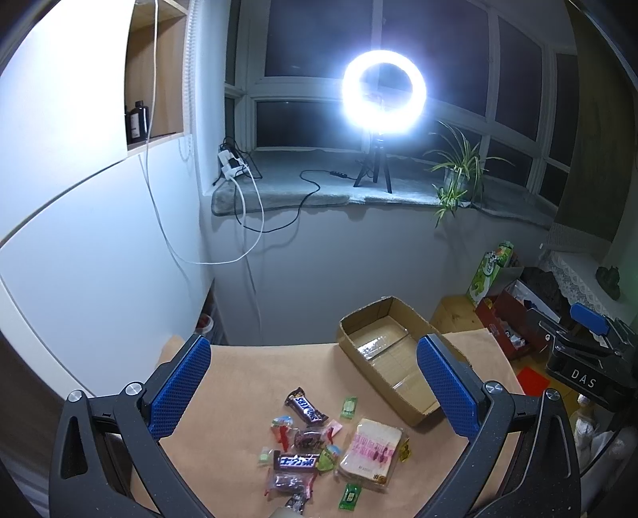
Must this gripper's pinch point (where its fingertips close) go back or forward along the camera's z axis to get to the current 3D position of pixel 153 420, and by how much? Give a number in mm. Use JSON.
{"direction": "back", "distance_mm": 75}

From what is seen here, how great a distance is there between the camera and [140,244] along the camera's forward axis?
1.251ft

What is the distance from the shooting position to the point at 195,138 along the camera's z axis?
57.5 cm

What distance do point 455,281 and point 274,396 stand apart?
909mm

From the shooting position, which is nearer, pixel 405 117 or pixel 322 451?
pixel 322 451

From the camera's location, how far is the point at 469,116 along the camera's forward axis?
1.180 metres

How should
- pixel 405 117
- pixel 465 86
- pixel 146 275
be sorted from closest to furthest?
pixel 146 275 → pixel 405 117 → pixel 465 86

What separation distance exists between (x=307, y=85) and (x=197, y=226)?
3.369 feet

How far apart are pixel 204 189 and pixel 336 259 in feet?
1.648

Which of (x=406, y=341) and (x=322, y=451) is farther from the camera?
(x=406, y=341)

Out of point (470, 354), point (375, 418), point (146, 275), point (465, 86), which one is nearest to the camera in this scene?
point (375, 418)

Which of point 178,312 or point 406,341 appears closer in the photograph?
point 406,341

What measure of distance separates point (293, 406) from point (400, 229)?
0.645 meters

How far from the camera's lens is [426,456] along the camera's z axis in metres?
0.293

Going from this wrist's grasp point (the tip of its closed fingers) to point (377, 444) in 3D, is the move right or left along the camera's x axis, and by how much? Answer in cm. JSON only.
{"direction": "right", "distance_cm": 9.8}

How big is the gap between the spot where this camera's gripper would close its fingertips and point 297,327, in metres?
0.947

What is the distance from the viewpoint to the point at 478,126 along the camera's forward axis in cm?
121.0

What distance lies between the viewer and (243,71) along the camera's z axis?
978 millimetres

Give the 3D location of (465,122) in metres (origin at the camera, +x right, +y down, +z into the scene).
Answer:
(1.007, -0.954, 1.208)

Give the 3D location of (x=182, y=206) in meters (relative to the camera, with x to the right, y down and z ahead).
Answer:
(-0.350, -0.153, 0.568)

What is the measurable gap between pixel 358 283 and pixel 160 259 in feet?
2.253

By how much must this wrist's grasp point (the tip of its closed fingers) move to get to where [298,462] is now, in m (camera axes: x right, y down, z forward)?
(-0.025, 0.267, 0.153)

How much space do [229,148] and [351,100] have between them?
1.572 feet

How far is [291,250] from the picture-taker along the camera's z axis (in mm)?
821

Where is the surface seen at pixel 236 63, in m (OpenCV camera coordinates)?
(-0.421, -1.074, 0.933)

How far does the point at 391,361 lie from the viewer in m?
0.464

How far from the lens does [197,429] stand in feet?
1.046
